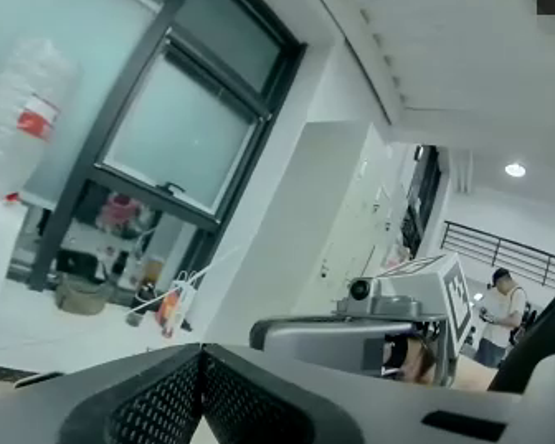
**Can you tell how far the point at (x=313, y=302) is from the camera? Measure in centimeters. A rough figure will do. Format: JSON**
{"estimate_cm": 124}

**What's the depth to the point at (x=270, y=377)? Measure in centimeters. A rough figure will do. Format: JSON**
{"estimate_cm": 8}

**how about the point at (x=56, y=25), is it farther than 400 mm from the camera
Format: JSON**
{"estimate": true}

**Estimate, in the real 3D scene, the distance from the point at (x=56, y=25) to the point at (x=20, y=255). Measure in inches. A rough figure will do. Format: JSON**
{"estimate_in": 45}

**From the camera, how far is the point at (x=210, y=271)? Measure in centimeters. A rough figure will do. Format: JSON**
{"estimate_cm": 147}

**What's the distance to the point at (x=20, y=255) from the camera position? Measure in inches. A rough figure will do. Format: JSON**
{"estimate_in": 30}

